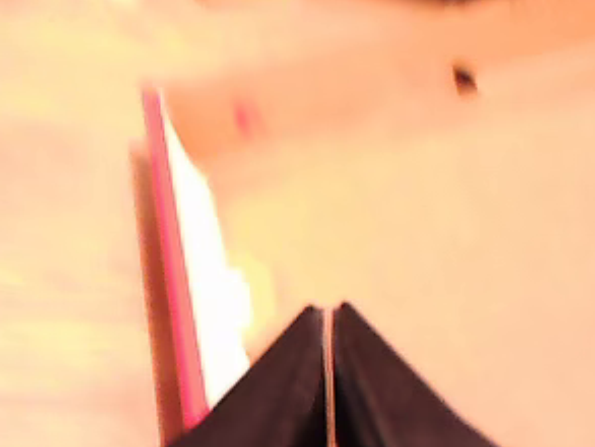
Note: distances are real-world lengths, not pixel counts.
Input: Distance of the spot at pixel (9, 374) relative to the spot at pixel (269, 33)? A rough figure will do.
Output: 0.25m
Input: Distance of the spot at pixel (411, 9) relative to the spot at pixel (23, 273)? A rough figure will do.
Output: 0.31m
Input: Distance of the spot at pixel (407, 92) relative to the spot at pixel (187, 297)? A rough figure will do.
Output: 0.14m
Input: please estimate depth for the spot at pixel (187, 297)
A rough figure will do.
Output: 0.29m
